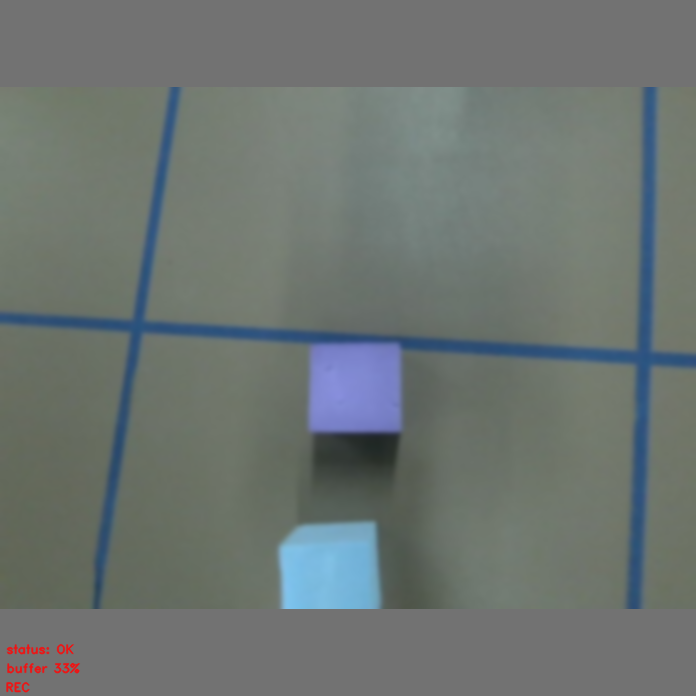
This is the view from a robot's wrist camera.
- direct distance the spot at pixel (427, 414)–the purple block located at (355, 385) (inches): 4
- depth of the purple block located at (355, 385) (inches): 14
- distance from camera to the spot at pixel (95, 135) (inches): 18
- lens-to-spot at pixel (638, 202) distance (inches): 16
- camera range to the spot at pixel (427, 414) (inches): 16
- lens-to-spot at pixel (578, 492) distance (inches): 15
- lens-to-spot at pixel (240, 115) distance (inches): 18
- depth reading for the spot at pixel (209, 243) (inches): 17
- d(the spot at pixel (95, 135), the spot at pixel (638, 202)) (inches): 19
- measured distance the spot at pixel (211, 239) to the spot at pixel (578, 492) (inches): 14
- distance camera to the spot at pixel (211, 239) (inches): 17
